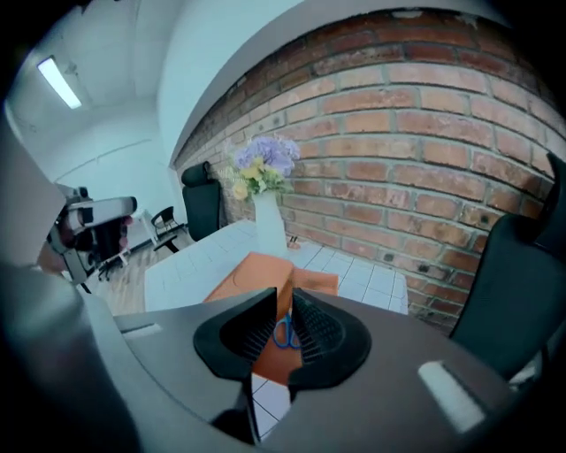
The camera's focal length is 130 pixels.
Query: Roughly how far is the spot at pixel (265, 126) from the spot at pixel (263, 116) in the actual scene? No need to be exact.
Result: ~4 centimeters
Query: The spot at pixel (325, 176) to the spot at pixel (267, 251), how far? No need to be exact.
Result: ~30 centimeters
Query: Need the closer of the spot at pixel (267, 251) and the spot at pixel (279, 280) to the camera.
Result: the spot at pixel (279, 280)
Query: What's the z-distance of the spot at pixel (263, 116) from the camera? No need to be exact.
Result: ~41 centimeters
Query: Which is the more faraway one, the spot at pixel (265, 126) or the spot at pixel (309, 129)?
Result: the spot at pixel (265, 126)
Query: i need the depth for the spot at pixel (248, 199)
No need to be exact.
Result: ~33 centimeters
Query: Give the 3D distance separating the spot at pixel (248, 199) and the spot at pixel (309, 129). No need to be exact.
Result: ~26 centimeters
